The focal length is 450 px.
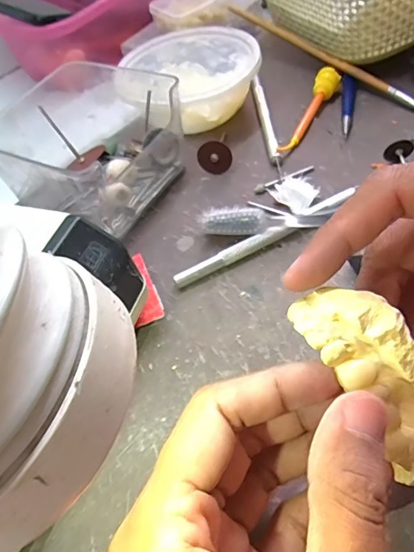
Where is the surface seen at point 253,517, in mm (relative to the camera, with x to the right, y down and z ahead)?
(16, 82, 158)

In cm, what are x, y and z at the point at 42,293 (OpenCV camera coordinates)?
(-3.2, 0.3, 8.7)

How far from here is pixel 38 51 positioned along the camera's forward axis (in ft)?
1.25

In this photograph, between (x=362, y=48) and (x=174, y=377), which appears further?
(x=362, y=48)

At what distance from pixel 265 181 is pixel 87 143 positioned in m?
0.15

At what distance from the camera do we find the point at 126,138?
324 mm

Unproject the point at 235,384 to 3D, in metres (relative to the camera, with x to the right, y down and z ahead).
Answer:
(0.009, 0.033, 0.140)

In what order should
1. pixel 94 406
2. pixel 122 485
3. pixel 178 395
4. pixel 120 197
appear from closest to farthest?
pixel 94 406 < pixel 122 485 < pixel 178 395 < pixel 120 197

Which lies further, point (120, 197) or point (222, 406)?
point (120, 197)

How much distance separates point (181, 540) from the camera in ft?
0.37

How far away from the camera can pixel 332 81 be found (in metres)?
0.33

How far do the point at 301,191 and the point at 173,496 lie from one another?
0.635 ft

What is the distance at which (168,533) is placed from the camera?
0.376 ft

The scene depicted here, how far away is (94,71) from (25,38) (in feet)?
0.42

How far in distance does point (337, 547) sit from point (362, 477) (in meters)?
0.02

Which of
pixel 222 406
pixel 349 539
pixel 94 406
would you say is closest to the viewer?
pixel 94 406

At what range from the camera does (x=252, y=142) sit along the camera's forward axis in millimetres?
319

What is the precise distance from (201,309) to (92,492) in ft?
0.32

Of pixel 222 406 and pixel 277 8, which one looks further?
pixel 277 8

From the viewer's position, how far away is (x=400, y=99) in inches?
12.46

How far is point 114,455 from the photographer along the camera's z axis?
7.87 inches

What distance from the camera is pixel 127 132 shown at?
1.051 feet

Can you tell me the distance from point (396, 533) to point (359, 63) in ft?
1.00
